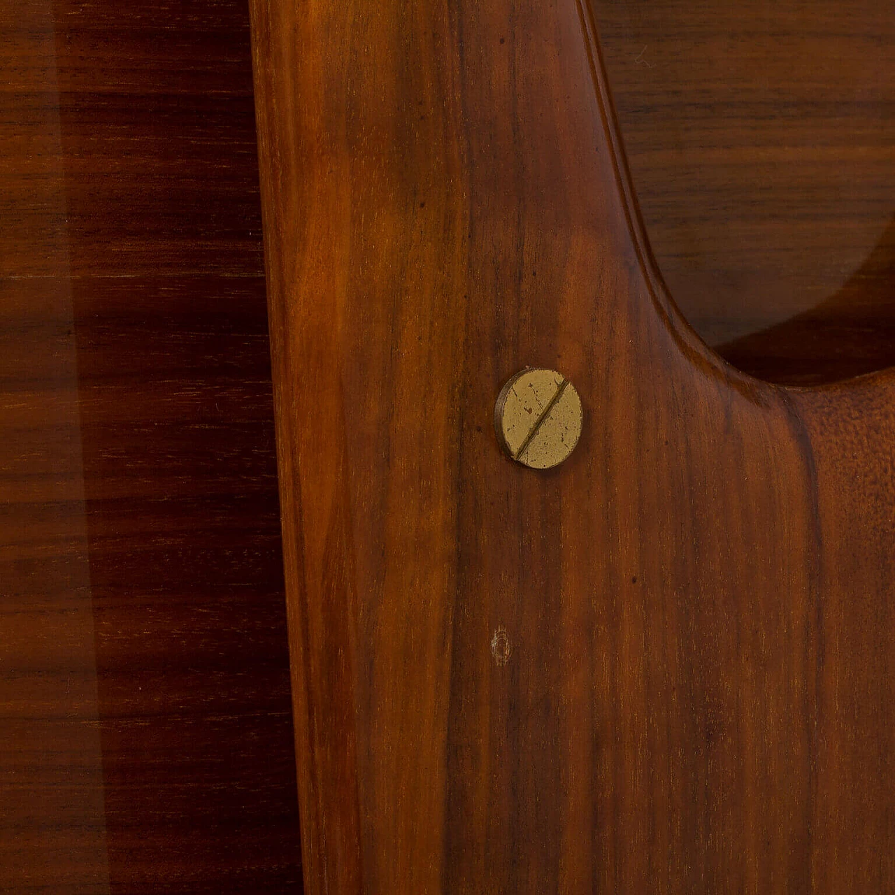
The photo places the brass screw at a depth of 0.195 m.
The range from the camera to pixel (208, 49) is 0.230 m.
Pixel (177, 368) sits 0.226 m from the camera.
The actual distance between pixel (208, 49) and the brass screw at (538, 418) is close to 0.088 m.
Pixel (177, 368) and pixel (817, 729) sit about 0.114 m from each other.
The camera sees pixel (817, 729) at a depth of 0.207 m.
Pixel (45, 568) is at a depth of 0.221 m.
